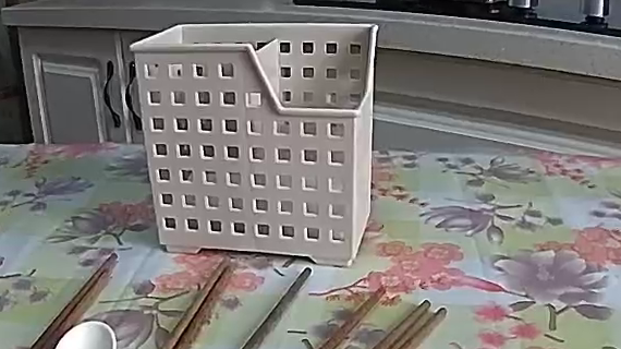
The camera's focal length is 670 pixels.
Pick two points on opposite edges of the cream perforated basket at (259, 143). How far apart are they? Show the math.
Actual size ≈ 16.5 cm
Edges: (250, 253), (254, 22)
Size in the image = sqrt((254 - 250)^2 + (253 - 22)^2) = 231 px
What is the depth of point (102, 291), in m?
0.418
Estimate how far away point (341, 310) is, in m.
0.401
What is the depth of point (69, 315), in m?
0.380
